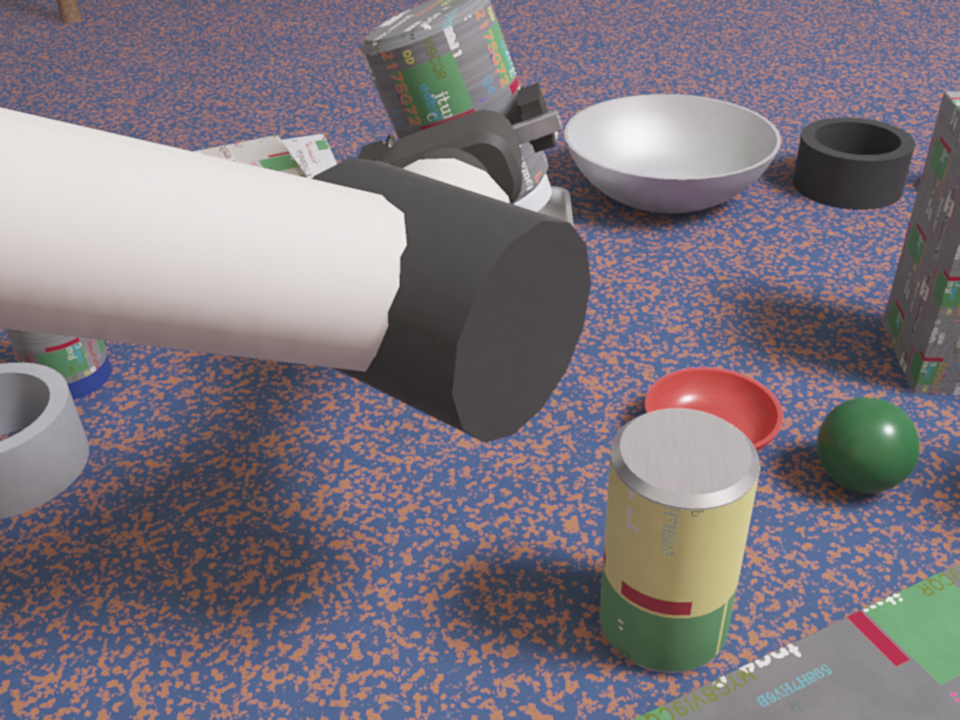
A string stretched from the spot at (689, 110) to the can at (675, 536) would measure sixty-three centimetres.
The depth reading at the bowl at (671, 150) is ninety-four centimetres.
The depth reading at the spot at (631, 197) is eighty-two centimetres.
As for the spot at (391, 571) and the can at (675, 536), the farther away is the spot at (391, 571).
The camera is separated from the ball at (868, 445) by fifty-three centimetres.
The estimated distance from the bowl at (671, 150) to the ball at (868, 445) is forty-eight centimetres.
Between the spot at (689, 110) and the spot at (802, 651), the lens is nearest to the spot at (802, 651).
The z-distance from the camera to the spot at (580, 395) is sixty-five centimetres.
